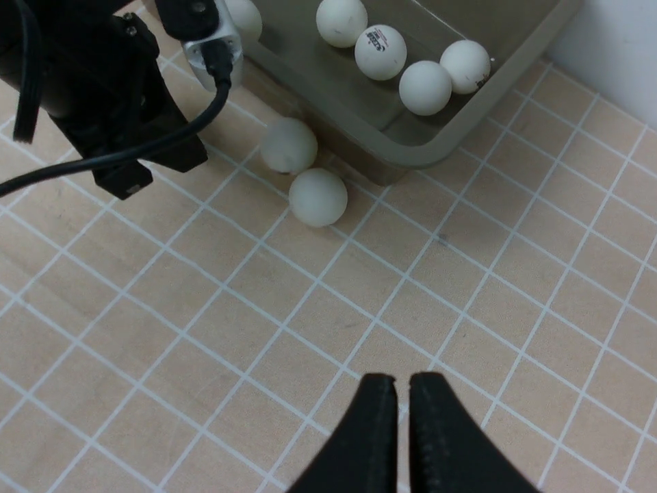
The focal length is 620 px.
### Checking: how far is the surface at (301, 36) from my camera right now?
50.6 cm

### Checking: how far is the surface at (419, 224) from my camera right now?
44.9 cm

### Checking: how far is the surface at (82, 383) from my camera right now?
38.4 cm

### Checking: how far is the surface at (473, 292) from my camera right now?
43.1 cm

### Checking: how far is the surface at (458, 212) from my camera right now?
45.6 cm

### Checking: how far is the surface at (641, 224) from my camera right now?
46.7 cm

